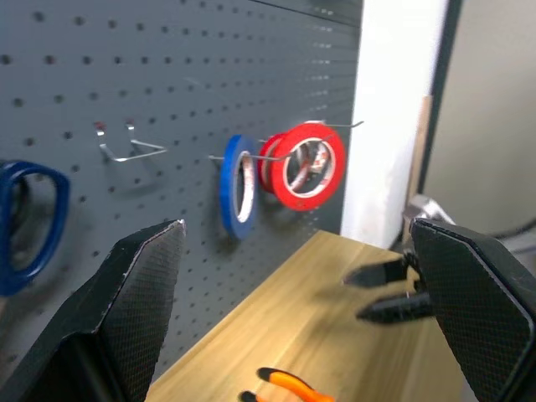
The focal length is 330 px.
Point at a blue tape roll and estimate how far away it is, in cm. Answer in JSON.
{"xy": [237, 218], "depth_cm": 35.5}
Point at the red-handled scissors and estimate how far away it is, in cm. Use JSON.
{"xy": [278, 377], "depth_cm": 36.2}
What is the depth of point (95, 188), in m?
0.247
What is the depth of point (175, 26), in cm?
27.5
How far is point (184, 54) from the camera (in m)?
0.290
